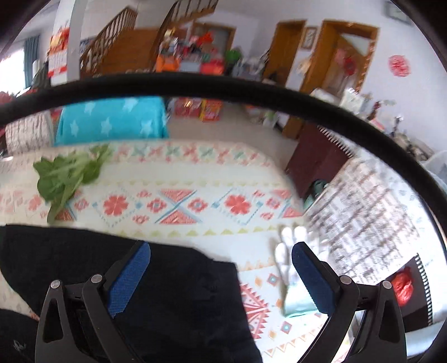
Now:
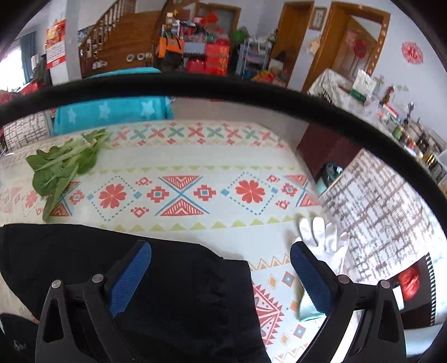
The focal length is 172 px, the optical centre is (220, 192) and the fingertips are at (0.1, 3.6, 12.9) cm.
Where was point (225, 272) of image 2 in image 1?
[217, 272]
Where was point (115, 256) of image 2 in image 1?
[114, 257]
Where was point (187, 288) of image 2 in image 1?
[183, 285]
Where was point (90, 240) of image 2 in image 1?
[93, 243]
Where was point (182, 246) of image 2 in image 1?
[178, 249]
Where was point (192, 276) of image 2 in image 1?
[187, 274]
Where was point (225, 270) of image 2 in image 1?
[217, 270]
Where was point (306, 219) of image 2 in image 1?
[288, 228]
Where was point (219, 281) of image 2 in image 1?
[211, 280]
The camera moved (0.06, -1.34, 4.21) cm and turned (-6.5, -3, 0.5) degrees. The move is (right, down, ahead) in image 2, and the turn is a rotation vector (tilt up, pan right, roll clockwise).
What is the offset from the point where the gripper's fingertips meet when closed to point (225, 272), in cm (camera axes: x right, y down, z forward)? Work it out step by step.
Same point in image 1: (217, 272)
Lens distortion: small
Without the rotation = (217, 272) rotated by (6.5, 3, -0.5) degrees = (227, 249)
Parallax in y = 249 − 272 = -23 px
Pixels from centre = 249 − 192 = 57 px
Depth = (focal length × move down − pixels from centre × move ahead) / parallax = (172 × (-1.34) − 57 × 4.21) / (-23) = (-230.48 − 239.97) / (-23) = -470.45 / (-23) = 20.5 cm
Right of the camera ≈ 0.6 cm
Down from the camera ≈ 10.4 cm
Offset = (right, down, depth) − fingertips = (0.6, 10.4, 20.5) − (0.1, 3.6, 12.9) = (0.5, 6.8, 7.6) cm
Between the fingers? no
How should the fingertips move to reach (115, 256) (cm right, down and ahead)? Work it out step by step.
Same point in image 1: (114, 257)
Lens distortion: large, but it mostly cancels out here
Without the rotation = (114, 257) rotated by (6.5, 3, -0.5) degrees = (130, 235)
Parallax in y = 235 − 256 = -21 px
Pixels from centre = 235 − 192 = 43 px
Depth = (focal length × move down − pixels from centre × move ahead) / parallax = (172 × (-1.34) − 43 × 4.21) / (-21) = (-230.48 − 181.03) / (-21) = -411.51 / (-21) = 19.6 cm
Right of the camera ≈ -14.8 cm
Down from the camera ≈ 9.0 cm
Offset = (right, down, depth) − fingertips = (-14.8, 9.0, 19.6) − (0.1, 3.6, 12.9) = (-14.9, 5.4, 6.7) cm
Between the fingers? no
